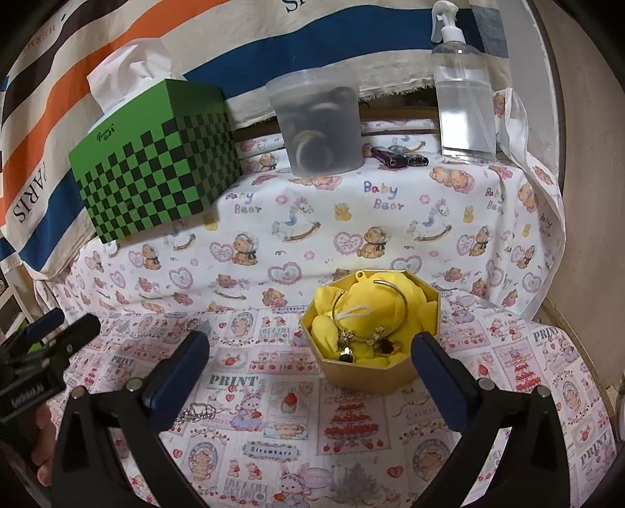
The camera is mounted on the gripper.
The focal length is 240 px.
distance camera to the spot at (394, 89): 0.205 meters
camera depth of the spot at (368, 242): 0.233 meters
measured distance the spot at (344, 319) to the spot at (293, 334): 0.062 meters
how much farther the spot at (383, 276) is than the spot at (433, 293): 0.034 meters
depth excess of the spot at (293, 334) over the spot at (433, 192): 0.053 meters
